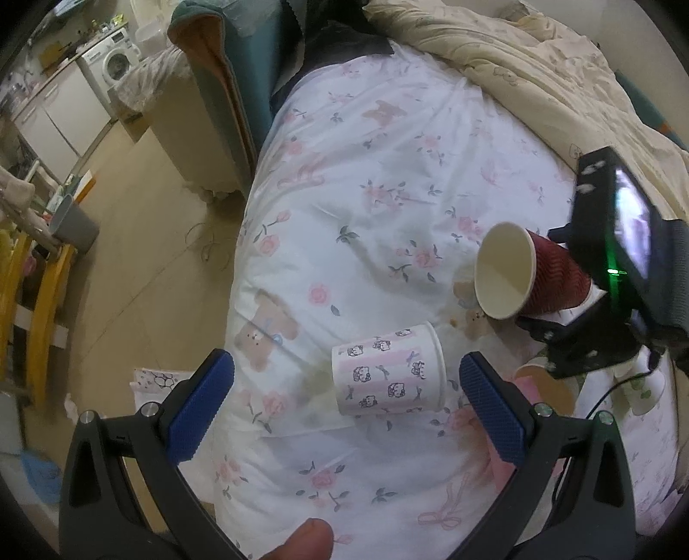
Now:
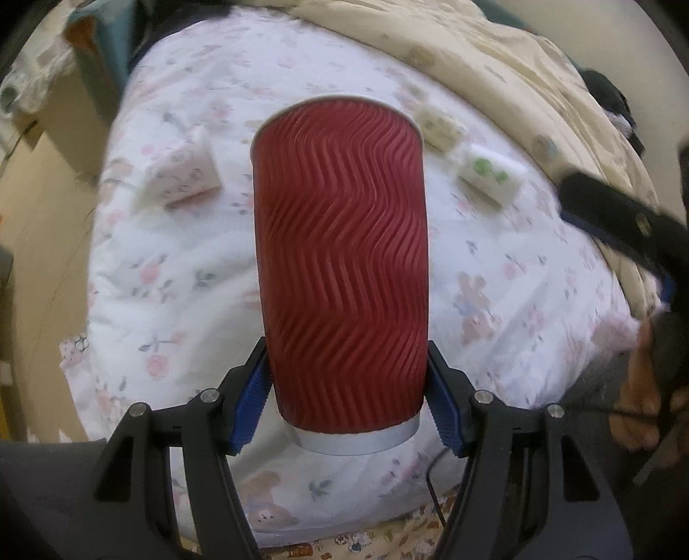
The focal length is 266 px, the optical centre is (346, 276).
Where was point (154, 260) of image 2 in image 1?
[330, 468]
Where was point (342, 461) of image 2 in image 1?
out of view
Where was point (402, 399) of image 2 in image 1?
on the gripper
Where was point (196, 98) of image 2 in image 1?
[385, 211]
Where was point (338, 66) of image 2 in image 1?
[539, 191]
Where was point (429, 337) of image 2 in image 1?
[533, 532]
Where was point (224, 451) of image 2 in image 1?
on the gripper
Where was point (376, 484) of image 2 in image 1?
out of view
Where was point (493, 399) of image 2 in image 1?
on the gripper
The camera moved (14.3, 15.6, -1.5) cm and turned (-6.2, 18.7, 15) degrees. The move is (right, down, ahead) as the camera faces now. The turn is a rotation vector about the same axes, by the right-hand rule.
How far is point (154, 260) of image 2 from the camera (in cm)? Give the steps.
In image 1: (330, 468)
Lens distortion: too large to triangulate
Depth by eye ≈ 19.7 cm
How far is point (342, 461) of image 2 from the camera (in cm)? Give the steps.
In image 1: out of view, so can't triangulate
Depth by eye ≈ 17.7 cm
